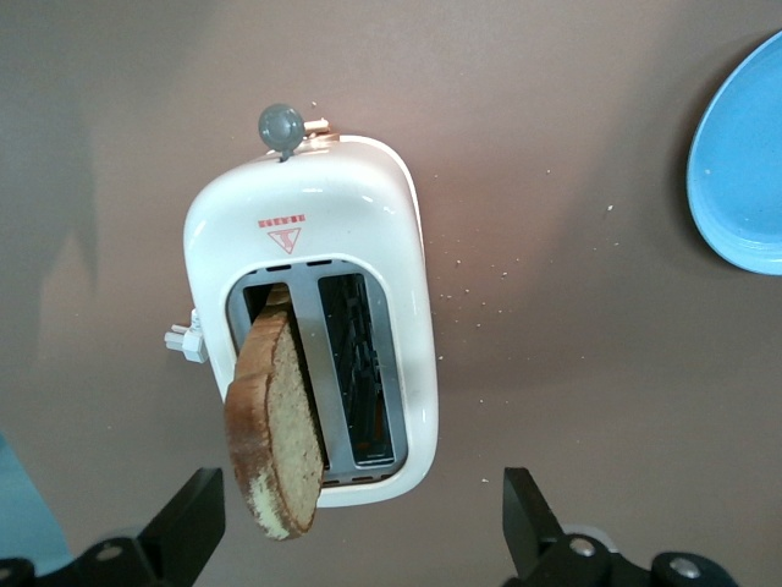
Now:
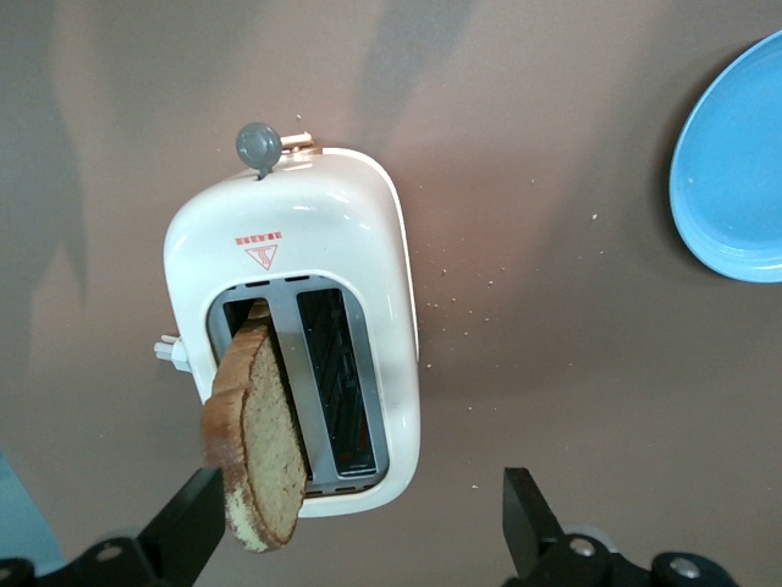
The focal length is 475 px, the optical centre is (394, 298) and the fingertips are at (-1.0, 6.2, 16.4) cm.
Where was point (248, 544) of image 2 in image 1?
[270, 531]
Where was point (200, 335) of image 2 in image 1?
[220, 321]
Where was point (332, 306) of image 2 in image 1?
[346, 296]
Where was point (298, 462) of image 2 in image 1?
[316, 451]
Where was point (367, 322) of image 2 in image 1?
[389, 307]
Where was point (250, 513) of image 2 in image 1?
[274, 499]
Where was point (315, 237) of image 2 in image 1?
[339, 221]
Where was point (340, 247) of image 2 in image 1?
[363, 231]
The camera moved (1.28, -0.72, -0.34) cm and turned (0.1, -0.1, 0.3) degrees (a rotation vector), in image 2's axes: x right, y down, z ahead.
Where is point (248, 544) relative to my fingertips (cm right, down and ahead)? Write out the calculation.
In image 1: (270, 531)
Lens distortion: small
Corrected for the turn = (270, 531) rotated by (-0.1, 0.1, -0.3) degrees = (272, 533)
Parallax in x = 272 - 248 = 24 px
Pixels from centre = 272 - 394 = -122 px
Depth = (focal length × move right - pixels from centre × move ahead) / parallax = (475 × 1.28 - (-122) × (-0.34)) / 24 = (608 - 41.48) / 24 = 566.52 / 24 = 23.6 cm
Right of the camera ≈ -7.3 cm
Down from the camera ≈ 12.4 cm
Offset = (right, down, depth) - fingertips = (-7.3, 12.4, 23.6) - (-1.0, 6.2, 16.4) = (-6.3, 6.2, 7.2) cm
Between the fingers? no
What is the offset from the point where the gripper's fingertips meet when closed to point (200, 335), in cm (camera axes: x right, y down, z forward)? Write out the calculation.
In image 1: (220, 321)
Lens distortion: small
Corrected for the turn = (220, 321) rotated by (-0.1, 0.1, -0.3) degrees = (221, 323)
Parallax in x = 221 - 200 = 21 px
Pixels from centre = 221 - 394 = -173 px
Depth = (focal length × move right - pixels from centre × move ahead) / parallax = (475 × 1.28 - (-173) × (-0.34)) / 21 = (608 - 58.82) / 21 = 549.18 / 21 = 26.2 cm
Right of the camera = (x - centre x) × depth / focal length = (200 - 394) × 26.2 / 475 = -10.7 cm
Down from the camera = (y - centre y) × depth / focal length = (335 - 298) × 26.2 / 475 = 2.0 cm
Offset = (right, down, depth) - fingertips = (-10.7, 2.0, 26.2) - (-1.0, 6.2, 16.4) = (-9.7, -4.2, 9.8) cm
Between the fingers? no
